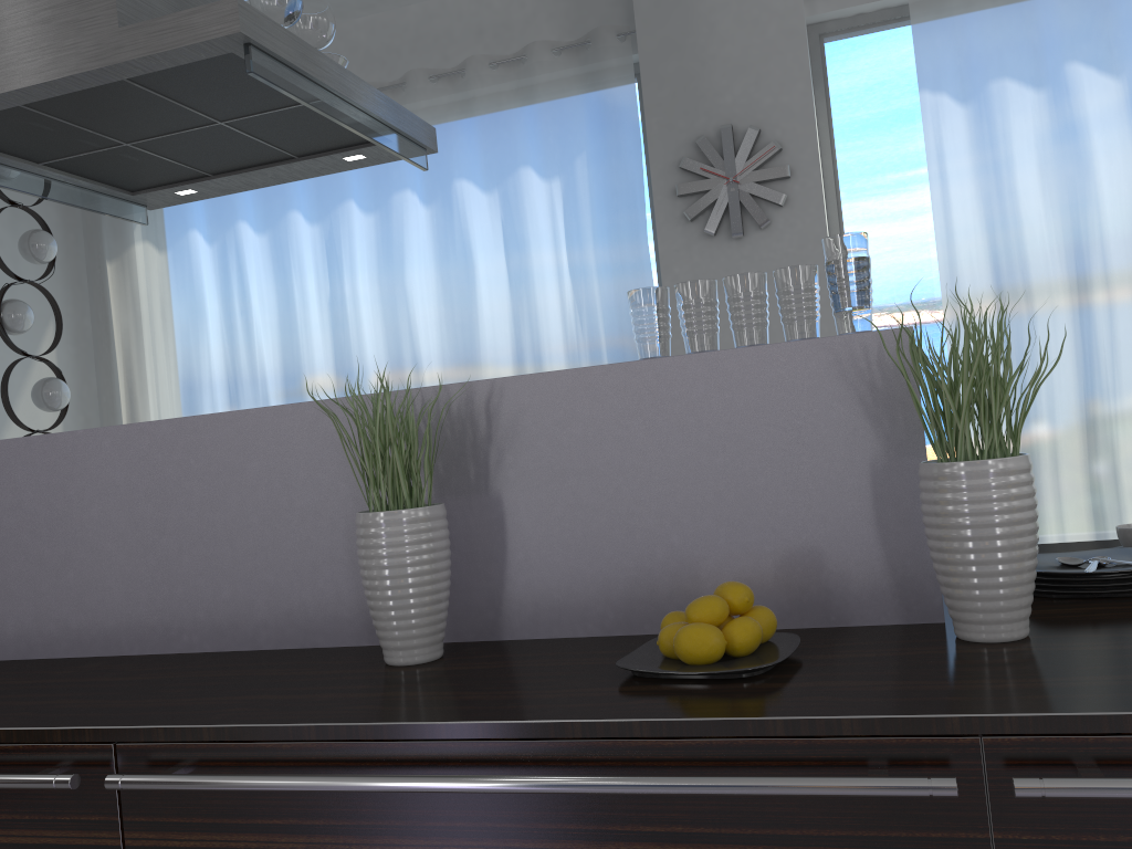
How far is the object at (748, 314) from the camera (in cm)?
159.7
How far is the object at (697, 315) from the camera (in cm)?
162.0
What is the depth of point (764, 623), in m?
1.356
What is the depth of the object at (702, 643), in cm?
130.8
